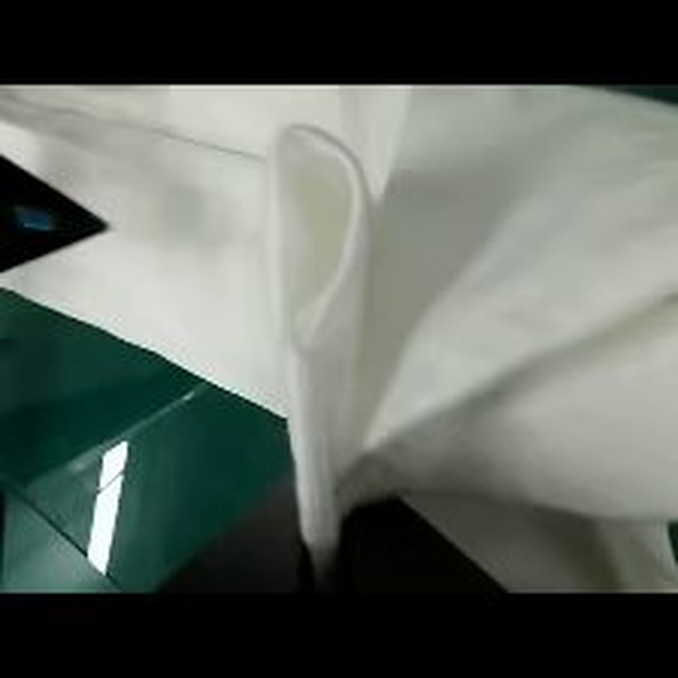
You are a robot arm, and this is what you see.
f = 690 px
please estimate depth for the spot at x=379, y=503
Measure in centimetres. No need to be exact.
About 14 cm
